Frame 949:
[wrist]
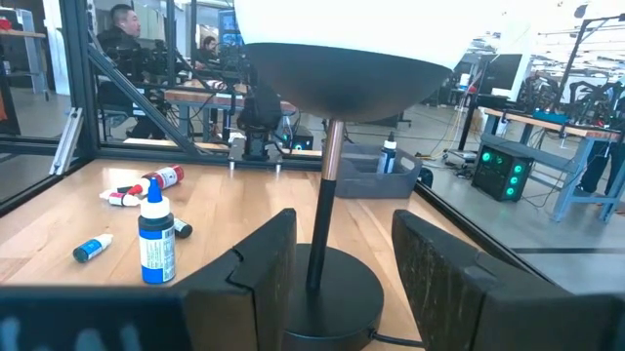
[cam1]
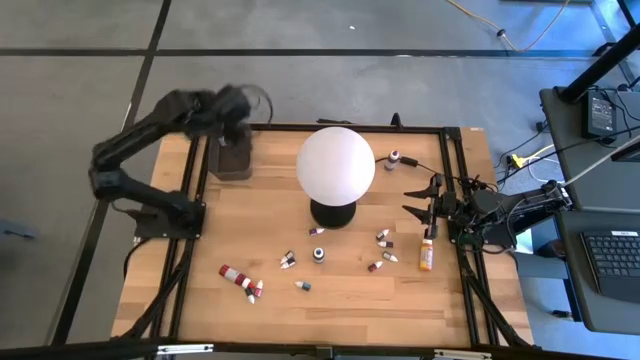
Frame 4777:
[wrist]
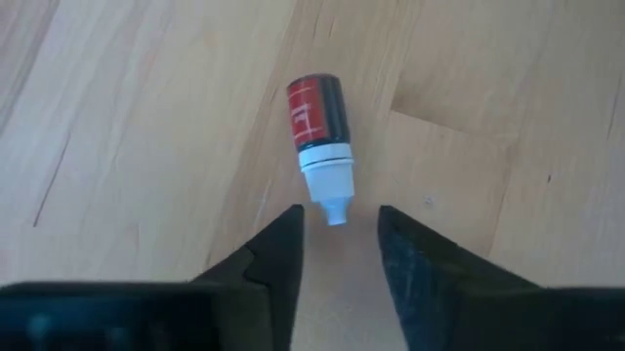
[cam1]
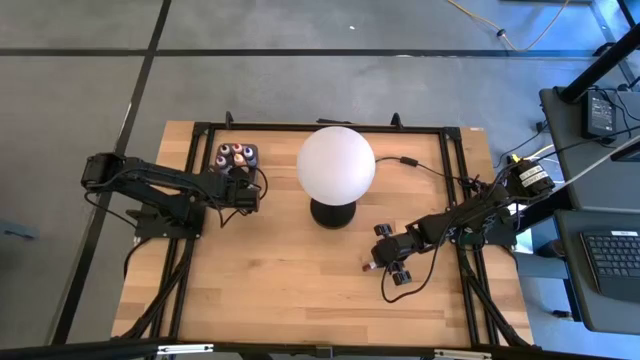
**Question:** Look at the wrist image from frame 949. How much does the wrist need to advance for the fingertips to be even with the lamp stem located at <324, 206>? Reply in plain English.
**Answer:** That'd be 18.0 centimeters.

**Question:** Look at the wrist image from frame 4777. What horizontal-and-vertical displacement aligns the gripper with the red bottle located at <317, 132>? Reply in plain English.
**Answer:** I'd say 0.9 centimeters to the left and 3.4 centimeters up.

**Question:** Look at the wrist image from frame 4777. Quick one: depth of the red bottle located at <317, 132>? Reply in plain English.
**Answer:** The red bottle located at <317, 132> sits about 9.8 centimeters away.

